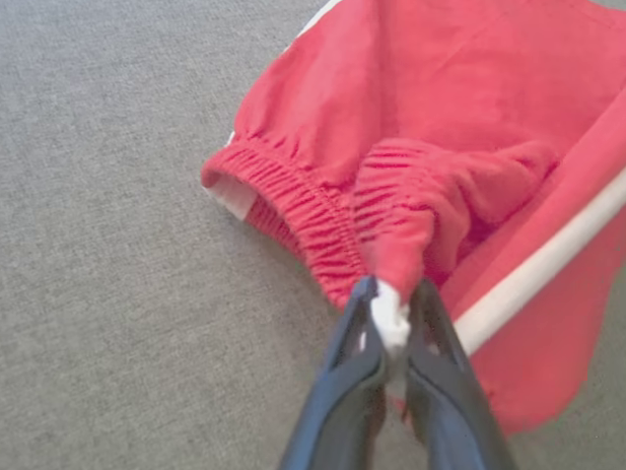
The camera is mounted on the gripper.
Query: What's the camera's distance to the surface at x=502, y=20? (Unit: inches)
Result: around 10 in
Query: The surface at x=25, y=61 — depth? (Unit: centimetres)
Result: around 22 cm
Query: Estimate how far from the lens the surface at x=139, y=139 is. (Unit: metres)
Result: around 0.21 m
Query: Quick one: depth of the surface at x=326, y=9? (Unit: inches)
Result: around 10 in
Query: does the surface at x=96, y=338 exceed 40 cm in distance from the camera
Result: no
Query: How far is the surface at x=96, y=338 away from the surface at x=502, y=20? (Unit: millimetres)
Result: around 251 mm
